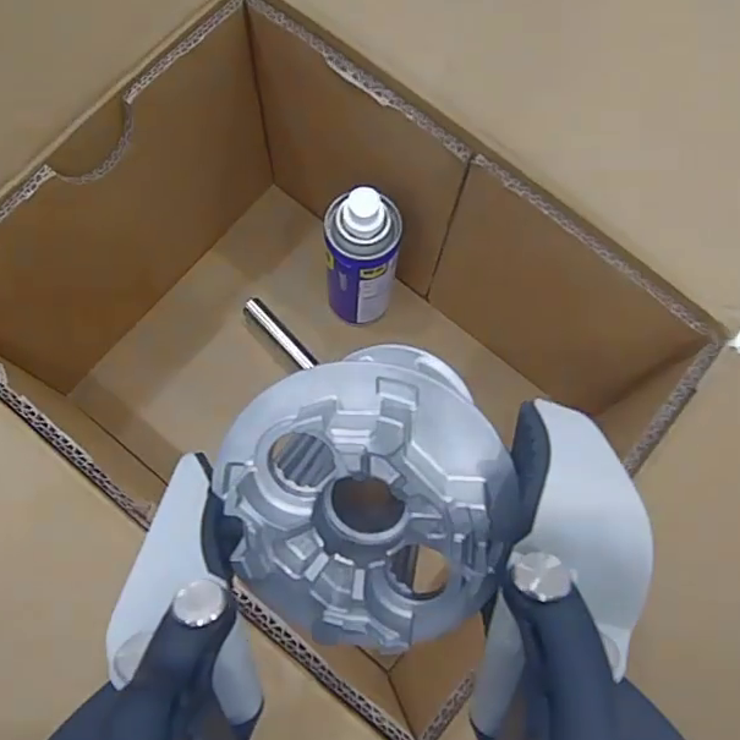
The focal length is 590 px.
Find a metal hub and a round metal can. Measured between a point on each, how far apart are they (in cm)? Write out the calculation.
Metal hub: pixel (363, 462), depth: about 10.8 cm
Round metal can: pixel (363, 224), depth: about 32.2 cm
Offset in the image plane: about 11.7 cm
Depth offset = 32.2 - 10.8 = 21.4 cm
Straight-line distance = sqrt(offset in the image plane^2 + depth offset^2) = sqrt(11.7^2 + 21.4^2) = 24.4 cm
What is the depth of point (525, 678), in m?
0.08
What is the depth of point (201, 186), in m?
0.37
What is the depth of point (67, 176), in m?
0.28
